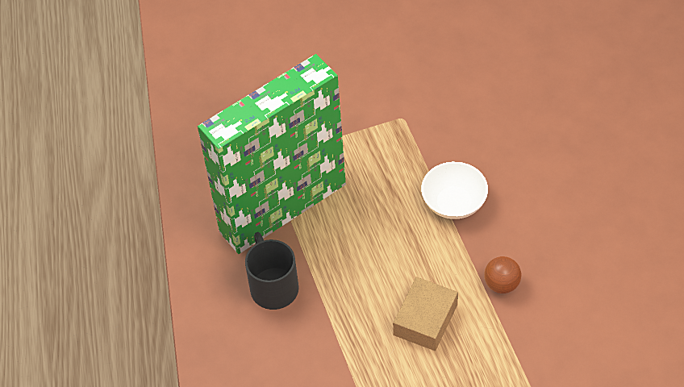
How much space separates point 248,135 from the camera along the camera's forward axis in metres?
2.131

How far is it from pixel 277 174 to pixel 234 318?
23.2 centimetres

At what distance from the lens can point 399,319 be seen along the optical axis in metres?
2.212

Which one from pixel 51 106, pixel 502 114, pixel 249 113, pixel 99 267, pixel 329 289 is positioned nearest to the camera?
pixel 249 113

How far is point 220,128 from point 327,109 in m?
0.182

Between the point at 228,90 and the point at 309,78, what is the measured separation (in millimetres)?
386

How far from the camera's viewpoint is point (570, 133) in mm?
2445

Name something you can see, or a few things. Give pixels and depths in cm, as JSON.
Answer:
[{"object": "box", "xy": [425, 314], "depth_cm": 221.6}, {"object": "mug", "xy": [272, 273], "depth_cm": 231.0}]

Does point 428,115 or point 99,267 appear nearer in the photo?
point 428,115

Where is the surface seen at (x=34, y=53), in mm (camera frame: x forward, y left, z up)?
(3580, 746, 339)

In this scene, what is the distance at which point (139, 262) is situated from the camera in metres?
3.224

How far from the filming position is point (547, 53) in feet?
8.346

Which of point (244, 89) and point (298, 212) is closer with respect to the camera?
point (298, 212)

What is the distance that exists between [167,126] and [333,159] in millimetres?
332

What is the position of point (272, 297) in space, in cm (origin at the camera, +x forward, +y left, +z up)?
(224.7, 10.6, -15.8)

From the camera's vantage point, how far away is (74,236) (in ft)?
10.730

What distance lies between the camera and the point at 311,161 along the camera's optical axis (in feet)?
7.512

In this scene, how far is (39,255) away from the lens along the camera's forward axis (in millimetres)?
3247
